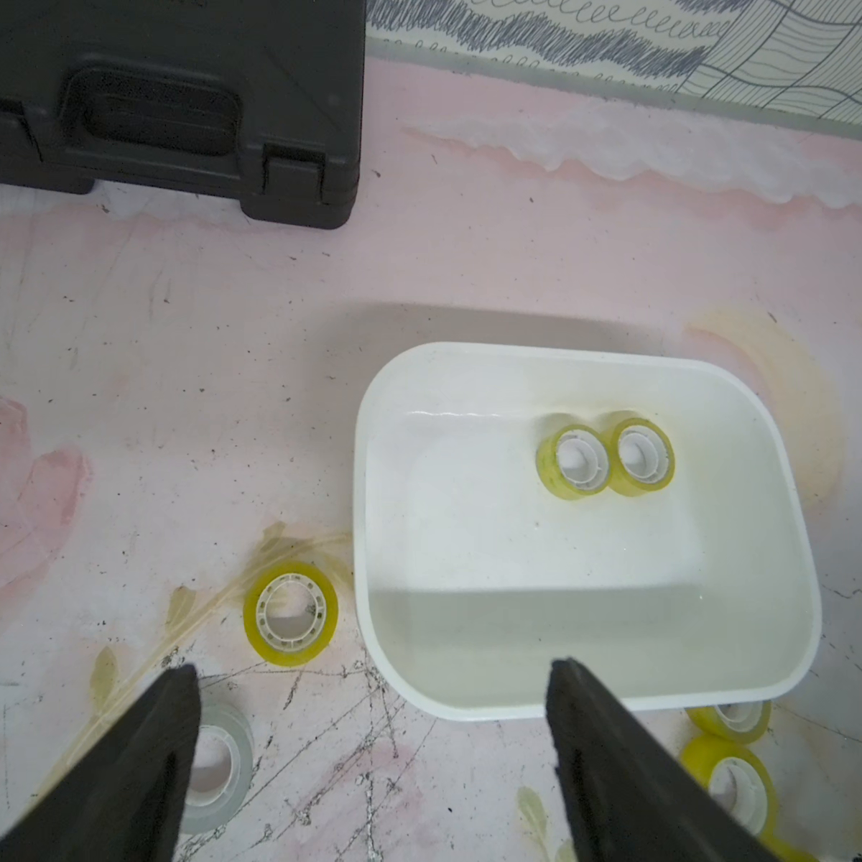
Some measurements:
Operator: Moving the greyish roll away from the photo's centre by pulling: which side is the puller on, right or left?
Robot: left
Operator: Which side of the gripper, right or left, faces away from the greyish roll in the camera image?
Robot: right
